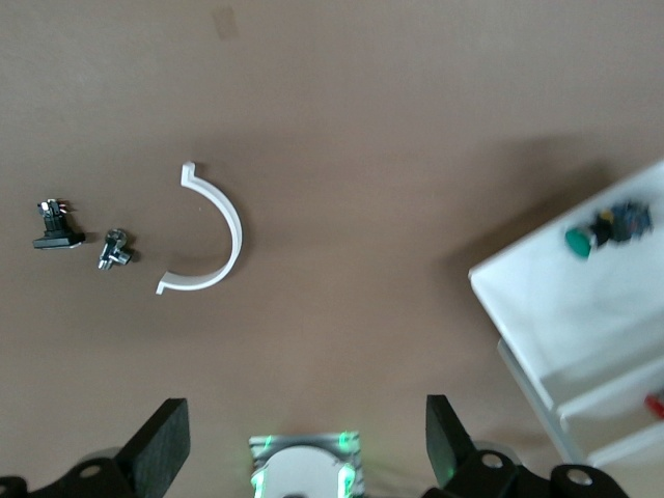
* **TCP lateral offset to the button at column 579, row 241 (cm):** 28.9 to the right
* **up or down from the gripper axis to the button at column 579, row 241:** up
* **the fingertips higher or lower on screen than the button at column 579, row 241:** lower
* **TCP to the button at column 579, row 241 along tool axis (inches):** 11.8
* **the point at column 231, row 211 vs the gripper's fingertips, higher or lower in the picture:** higher
